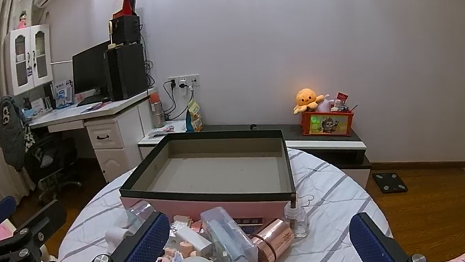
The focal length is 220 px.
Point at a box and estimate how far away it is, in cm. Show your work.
Position in the image: (323, 124)
Opposite edges: (327, 112), (327, 135)
Apparent size = 135 − 112 = 23 px
True size ≈ 15.0 cm
Distance = focal length × true size / apparent size = 220 × 15.0 / 23 = 143.5 cm
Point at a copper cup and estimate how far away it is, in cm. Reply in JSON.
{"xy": [272, 241], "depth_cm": 24.3}
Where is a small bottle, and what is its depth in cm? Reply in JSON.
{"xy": [296, 215], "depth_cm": 26.9}
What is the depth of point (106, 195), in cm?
36.5
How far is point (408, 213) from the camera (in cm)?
119.3
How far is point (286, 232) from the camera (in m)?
0.257
